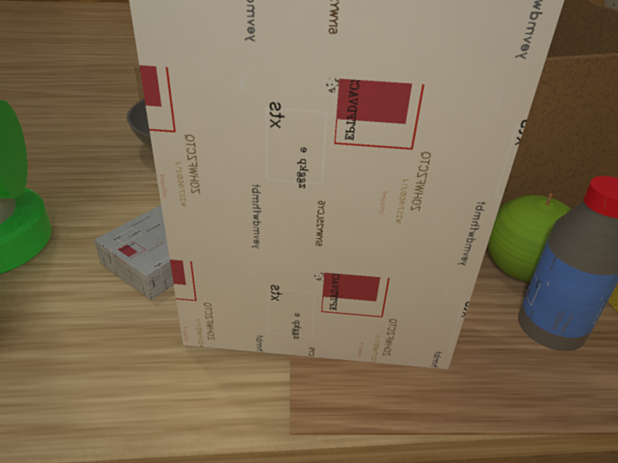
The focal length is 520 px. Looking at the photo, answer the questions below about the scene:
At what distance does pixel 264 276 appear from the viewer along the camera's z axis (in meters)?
0.334

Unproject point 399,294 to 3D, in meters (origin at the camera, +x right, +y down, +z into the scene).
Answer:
(0.058, 0.040, 0.334)

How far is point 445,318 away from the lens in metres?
0.344

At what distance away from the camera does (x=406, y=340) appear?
1.179 ft

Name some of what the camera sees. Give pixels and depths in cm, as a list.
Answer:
- bottle (578,268): 35.0 cm

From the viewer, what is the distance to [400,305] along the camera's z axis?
0.340 meters

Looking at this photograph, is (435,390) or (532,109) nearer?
(435,390)

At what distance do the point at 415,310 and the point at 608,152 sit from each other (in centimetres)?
28.3

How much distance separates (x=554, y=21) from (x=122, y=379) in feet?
1.094

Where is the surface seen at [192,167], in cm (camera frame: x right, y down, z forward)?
(-6.5, -3.6, 28.9)

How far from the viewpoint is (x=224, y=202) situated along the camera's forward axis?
30.2 cm

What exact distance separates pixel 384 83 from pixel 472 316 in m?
0.237

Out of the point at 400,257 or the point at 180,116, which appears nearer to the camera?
the point at 180,116

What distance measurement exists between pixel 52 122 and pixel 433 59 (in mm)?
578

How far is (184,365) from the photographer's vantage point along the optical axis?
0.372 meters

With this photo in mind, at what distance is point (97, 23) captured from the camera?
39.95 inches

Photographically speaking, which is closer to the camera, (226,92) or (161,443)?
(226,92)

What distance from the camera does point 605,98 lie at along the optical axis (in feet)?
1.463
